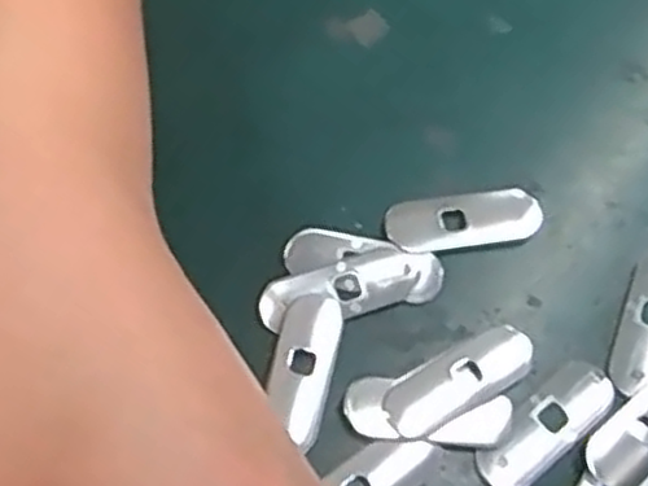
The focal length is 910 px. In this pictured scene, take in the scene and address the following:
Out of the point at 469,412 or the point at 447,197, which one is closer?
the point at 469,412

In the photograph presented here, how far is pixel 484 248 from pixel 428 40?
84 mm

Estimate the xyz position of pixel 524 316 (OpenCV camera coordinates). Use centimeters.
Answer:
(6.4, 2.4, 29.7)

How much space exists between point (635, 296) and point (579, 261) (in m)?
0.020

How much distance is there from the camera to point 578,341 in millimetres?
295

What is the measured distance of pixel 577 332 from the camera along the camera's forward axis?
0.970 ft

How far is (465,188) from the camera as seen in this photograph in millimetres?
310

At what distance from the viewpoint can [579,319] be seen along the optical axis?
29.7 cm

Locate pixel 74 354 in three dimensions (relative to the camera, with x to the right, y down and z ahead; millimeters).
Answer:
(-36, 16, 128)

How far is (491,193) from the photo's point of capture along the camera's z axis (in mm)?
310

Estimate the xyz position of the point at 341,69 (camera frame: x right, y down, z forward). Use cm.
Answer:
(0.6, -6.2, 32.9)

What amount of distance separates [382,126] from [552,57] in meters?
0.069

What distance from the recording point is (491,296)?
0.976 ft

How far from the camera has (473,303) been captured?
0.972ft

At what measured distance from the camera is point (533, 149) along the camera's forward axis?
0.319 meters

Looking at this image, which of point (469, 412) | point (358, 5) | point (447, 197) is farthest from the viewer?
point (358, 5)

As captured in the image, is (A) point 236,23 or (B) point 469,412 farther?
(A) point 236,23

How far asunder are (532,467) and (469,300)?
55 mm

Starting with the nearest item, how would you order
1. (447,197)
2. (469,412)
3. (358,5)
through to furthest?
(469,412) < (447,197) < (358,5)

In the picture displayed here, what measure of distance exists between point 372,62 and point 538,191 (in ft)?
0.244

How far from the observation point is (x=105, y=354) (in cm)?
13.0

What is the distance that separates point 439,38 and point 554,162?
6.3 centimetres

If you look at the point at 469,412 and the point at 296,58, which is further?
the point at 296,58
